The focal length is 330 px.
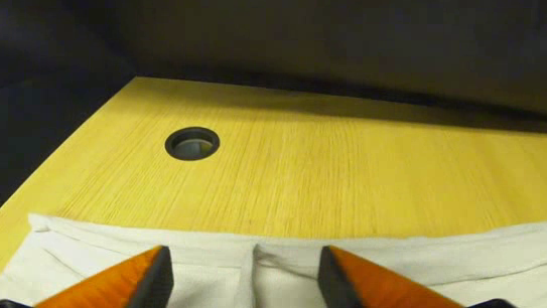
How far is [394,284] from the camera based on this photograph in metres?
0.104

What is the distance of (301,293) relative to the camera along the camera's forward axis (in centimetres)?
18.3

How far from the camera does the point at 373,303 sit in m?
0.093

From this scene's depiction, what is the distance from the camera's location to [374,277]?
111 millimetres

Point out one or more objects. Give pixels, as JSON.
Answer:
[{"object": "trousers", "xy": [471, 263]}, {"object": "worktop", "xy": [371, 173]}]

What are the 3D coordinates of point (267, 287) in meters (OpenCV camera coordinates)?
(-0.002, 0.095, 0.185)

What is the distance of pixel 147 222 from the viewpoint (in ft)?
0.763

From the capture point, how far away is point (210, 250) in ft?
0.684

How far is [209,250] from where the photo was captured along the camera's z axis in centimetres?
20.8

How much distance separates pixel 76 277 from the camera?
0.178 m

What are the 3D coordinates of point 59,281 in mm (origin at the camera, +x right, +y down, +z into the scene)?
(-144, 107, 172)
